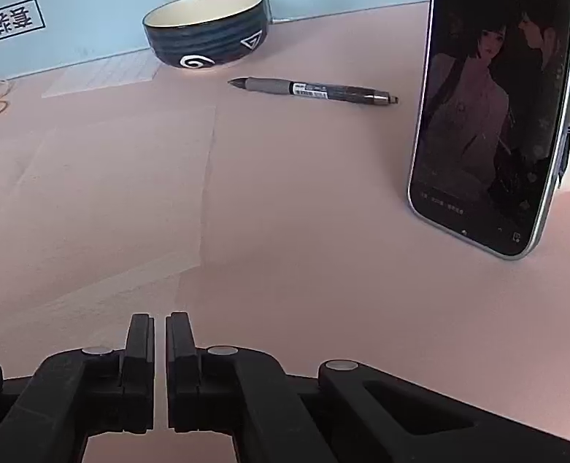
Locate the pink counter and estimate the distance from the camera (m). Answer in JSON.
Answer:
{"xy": [317, 278], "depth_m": 0.249}

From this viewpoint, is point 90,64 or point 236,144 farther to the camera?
point 90,64

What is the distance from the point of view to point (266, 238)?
276mm

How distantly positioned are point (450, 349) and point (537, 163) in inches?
3.34

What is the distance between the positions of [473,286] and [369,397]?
163 millimetres

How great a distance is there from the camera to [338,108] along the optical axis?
381 millimetres

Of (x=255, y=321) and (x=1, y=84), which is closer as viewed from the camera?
(x=255, y=321)

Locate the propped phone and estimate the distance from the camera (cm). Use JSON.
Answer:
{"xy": [499, 117], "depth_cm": 22.3}

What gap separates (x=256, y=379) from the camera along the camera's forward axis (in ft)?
0.292

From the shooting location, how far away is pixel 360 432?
2.98 inches

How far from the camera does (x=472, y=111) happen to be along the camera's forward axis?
0.233 m

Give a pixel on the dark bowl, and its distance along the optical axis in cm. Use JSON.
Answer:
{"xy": [206, 30], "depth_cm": 42.8}

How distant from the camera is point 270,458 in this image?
0.213ft

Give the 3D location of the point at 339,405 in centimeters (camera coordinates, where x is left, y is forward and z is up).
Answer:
(-1.0, 8.4, -2.8)

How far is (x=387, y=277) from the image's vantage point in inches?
9.58

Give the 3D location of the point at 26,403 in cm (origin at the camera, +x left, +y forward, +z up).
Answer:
(3.7, 7.2, -2.7)

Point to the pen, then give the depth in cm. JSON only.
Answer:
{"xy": [317, 90], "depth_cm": 39.3}

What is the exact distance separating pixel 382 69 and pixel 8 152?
1.029 ft

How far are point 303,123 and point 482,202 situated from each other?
0.161m

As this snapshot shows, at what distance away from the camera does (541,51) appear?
0.655 ft

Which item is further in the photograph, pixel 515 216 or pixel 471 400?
pixel 515 216
